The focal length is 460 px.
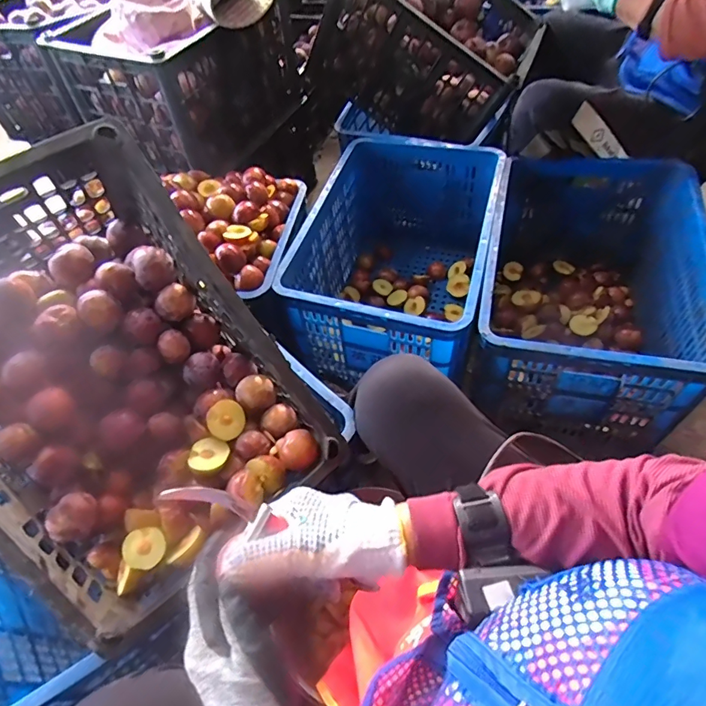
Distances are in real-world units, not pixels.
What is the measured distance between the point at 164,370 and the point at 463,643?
50.1cm

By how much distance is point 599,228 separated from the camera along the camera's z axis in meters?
1.136

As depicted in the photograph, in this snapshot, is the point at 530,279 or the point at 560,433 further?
the point at 530,279

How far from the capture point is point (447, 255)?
130.0 centimetres

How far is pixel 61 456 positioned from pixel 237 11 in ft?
3.094

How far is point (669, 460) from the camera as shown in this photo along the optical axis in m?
0.341

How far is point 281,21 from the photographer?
111.5 cm

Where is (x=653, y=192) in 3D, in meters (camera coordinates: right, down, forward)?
(0.649, -0.348, 0.990)

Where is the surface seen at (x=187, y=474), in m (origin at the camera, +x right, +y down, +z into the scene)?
(-0.209, 0.154, 0.580)

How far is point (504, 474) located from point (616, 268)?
1.026 m

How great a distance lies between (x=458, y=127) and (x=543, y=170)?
0.254m

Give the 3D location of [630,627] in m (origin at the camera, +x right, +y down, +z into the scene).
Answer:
(0.143, 0.142, 0.237)

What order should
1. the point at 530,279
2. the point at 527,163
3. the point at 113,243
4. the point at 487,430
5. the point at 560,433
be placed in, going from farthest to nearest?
the point at 530,279
the point at 527,163
the point at 560,433
the point at 113,243
the point at 487,430

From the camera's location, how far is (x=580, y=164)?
39.81 inches

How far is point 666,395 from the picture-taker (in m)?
0.739

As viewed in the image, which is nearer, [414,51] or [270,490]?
[270,490]

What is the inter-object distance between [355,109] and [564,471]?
1.161 metres

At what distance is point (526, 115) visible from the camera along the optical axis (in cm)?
93.2

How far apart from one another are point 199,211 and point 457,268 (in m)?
0.667

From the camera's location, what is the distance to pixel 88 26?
1.002 m

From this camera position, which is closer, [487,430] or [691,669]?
[691,669]

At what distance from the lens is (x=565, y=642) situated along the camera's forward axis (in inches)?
9.69

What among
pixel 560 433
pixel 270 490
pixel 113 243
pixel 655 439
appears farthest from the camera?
pixel 560 433
